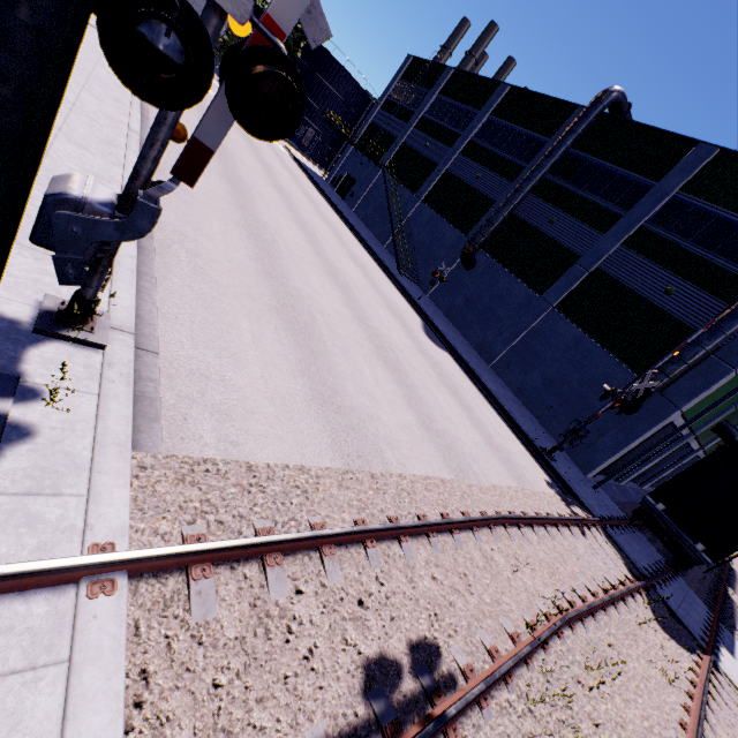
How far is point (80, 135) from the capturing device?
8633 millimetres

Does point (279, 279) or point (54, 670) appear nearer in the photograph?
point (54, 670)

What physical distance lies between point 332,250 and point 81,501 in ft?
57.0

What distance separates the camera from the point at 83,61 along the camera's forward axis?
13.4 meters

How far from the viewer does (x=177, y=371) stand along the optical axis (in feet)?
18.0

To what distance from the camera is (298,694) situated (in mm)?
3297

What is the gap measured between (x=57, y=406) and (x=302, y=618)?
3291 millimetres

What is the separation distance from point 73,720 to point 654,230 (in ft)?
82.0

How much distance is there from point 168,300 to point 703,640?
57.8 feet

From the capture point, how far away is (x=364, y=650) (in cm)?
403

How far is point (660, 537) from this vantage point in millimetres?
15250

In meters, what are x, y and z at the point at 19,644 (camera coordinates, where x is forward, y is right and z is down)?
(2.40, -2.28, 1.79)

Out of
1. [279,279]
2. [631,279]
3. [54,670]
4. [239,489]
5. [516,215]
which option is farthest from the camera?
[516,215]

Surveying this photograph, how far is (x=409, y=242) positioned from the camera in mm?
30438

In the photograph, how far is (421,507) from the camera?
22.4 ft

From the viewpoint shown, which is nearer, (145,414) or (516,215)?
(145,414)

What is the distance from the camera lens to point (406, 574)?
5.32 m

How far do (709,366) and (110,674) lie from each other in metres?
21.2

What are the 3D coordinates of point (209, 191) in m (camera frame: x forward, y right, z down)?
(12.77, -5.53, -6.13)

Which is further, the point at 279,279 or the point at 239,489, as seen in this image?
the point at 279,279

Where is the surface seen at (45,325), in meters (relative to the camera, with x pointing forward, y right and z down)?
(4.16, -3.65, -0.49)

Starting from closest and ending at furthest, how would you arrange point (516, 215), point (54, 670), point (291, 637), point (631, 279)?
1. point (54, 670)
2. point (291, 637)
3. point (631, 279)
4. point (516, 215)

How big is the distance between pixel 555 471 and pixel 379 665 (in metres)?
13.3
